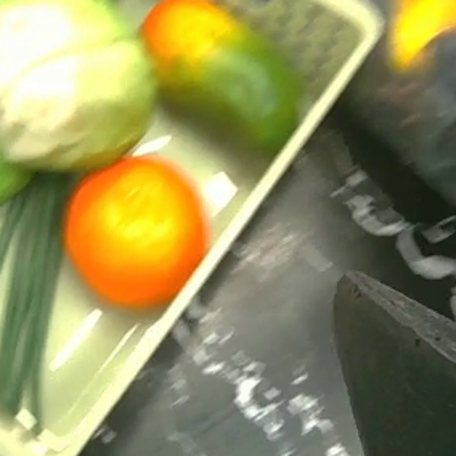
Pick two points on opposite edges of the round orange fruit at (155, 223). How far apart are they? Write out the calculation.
True size ≈ 7.6 cm
Opposite edges: (73, 265), (201, 201)
Size in pixels = sqrt((201 - 73)^2 + (265 - 201)^2) = 143 px
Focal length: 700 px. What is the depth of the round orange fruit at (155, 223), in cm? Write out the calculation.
Distance = focal length * true size / size in pixels = 700 * 7.6 / 143 = 37.2 cm
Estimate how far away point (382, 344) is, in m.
0.121
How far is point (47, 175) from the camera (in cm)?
40.0
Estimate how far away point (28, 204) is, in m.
0.404
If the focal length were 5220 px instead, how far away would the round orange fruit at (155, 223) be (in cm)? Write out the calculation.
Distance = focal length * true size / size in pixels = 5220 * 7.6 / 143 = 277.4 cm
